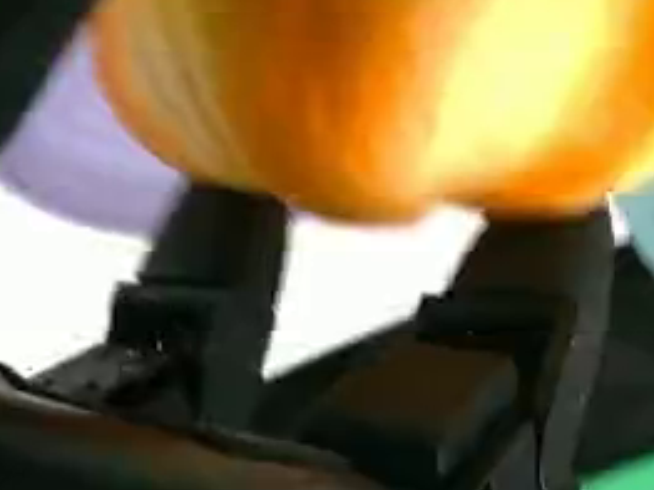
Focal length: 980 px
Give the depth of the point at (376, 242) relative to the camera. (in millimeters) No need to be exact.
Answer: 401 millimetres
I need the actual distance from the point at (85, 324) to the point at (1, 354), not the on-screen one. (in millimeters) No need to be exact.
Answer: 29 millimetres
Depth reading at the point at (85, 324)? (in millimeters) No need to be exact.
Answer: 356 millimetres
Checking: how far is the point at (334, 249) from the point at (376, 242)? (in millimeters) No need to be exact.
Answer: 20 millimetres
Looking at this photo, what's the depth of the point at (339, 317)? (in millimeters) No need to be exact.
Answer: 451 millimetres
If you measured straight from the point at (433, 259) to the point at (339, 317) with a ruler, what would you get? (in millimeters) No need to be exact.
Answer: 51 millimetres
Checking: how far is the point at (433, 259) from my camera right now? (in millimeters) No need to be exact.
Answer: 443 millimetres
